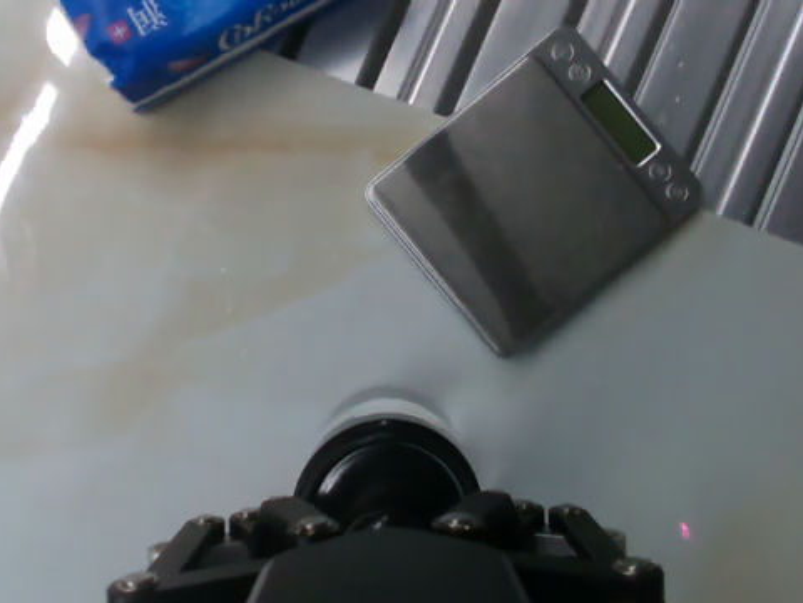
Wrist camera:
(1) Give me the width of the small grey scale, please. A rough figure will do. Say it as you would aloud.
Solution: Five inches
